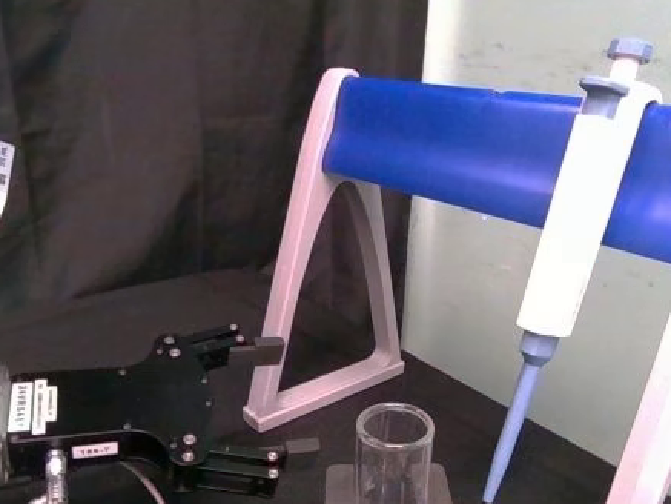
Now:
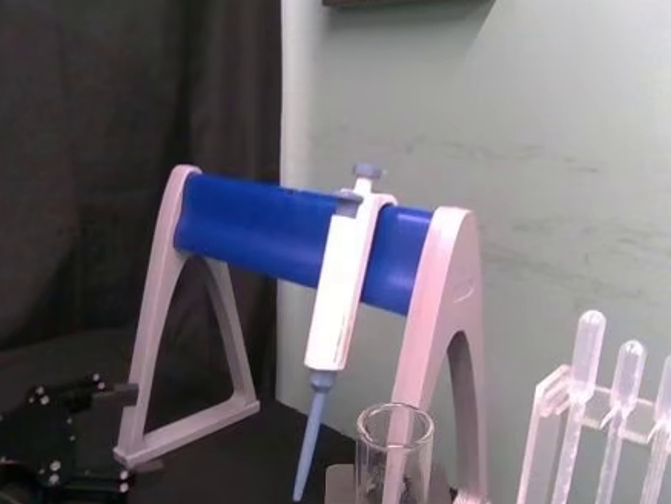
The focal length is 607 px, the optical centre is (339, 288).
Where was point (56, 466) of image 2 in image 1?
[190, 439]
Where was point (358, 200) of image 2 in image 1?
[621, 91]
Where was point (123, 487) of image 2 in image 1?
[272, 473]
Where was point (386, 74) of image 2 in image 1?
out of view
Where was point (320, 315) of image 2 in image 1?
[545, 262]
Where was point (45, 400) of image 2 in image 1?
[175, 352]
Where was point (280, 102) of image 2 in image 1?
[426, 14]
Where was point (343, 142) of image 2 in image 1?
[500, 61]
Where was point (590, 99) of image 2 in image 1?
out of view
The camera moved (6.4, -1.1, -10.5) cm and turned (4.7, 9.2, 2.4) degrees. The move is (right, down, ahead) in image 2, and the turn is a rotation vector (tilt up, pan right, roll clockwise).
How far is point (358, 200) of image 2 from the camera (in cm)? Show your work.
Same point in image 1: (621, 91)
Lens distortion: small
Without the rotation = (621, 91) rotated by (-4.7, -9.2, -2.4) degrees = (498, 145)
Disparity in x = 498 - 358 = 140 px
Pixels from centre = 498 - 339 = 159 px
Depth = (focal length * move right - pixels from centre * move ahead) / disparity = (607 * 6.4 - 159 * (-10.5)) / 140 = (3884.8 - (-1669.5)) / 140 = 5554.3 / 140 = 39.7 cm
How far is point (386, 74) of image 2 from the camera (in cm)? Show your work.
Same point in image 1: out of view, so can't triangulate
Depth ~ 87.0 cm
